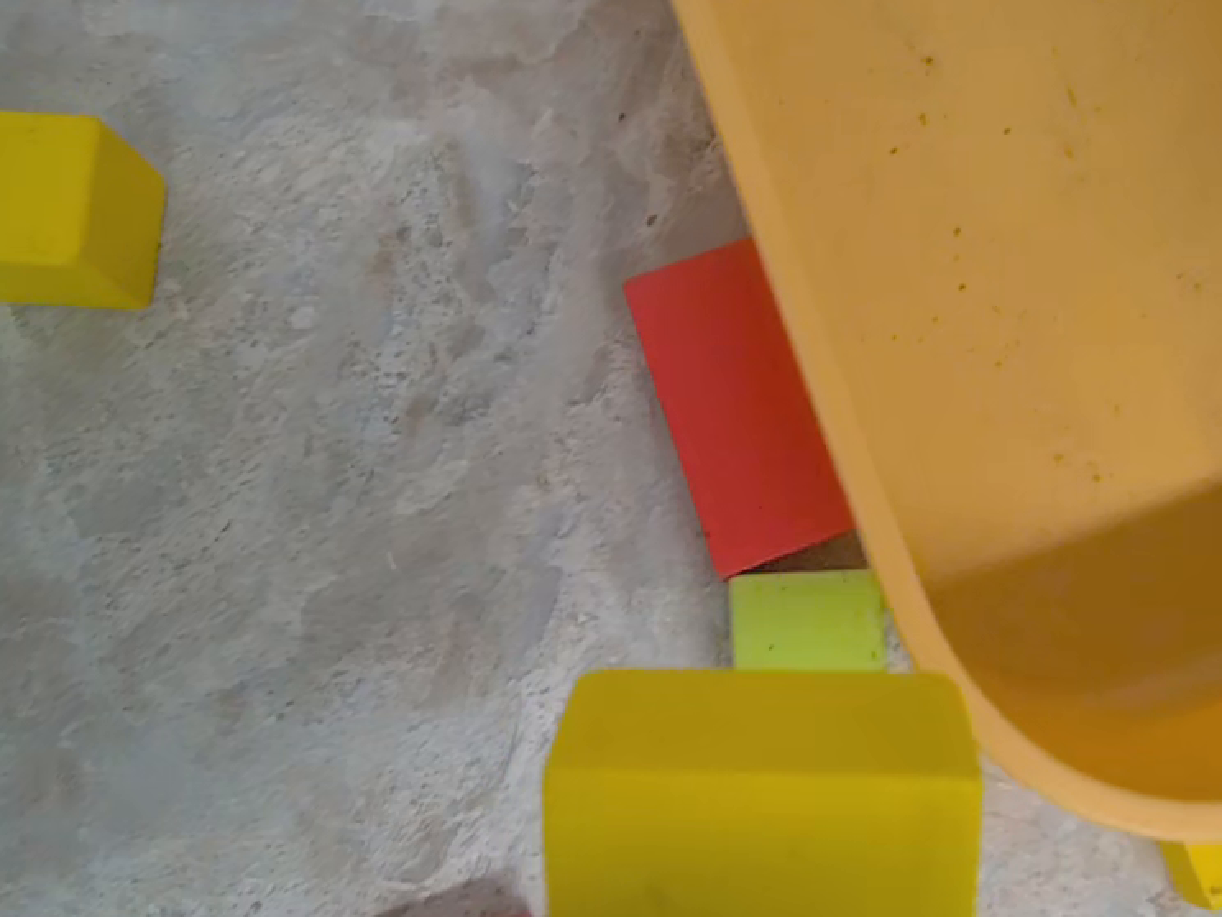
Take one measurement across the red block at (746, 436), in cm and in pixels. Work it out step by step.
Real size ≈ 5.7 cm
Edge pixels: (686, 261), (787, 555)
Size in the image = √((787 − 686)² + (555 − 261)²) = 311 px
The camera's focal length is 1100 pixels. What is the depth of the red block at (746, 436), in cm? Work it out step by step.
Depth = focal length × real size / size in the image = 1100 × 5.7 / 311 = 20.2 cm
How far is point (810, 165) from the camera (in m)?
0.231
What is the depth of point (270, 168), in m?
0.229
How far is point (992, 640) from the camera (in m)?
0.218
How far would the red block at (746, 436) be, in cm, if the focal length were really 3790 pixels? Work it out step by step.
Depth = focal length × real size / size in the image = 3790 × 5.7 / 311 = 69.5 cm
